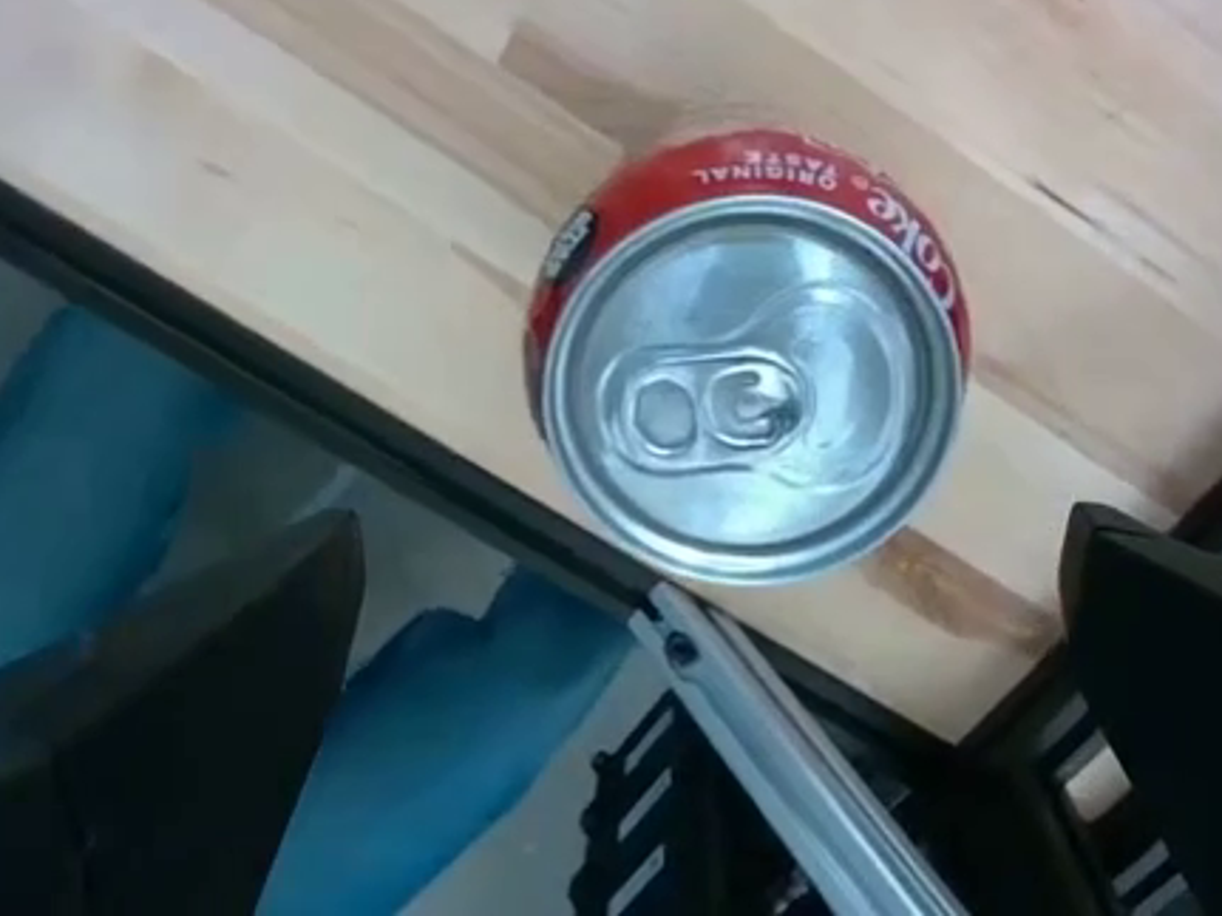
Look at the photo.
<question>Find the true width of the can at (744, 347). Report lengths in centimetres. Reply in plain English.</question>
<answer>A gripper closing on the can at (744, 347) needs an opening of about 6.0 centimetres.</answer>
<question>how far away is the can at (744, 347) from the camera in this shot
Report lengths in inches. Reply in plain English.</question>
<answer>Looking through the camera, the can at (744, 347) is about 4.8 inches away.</answer>
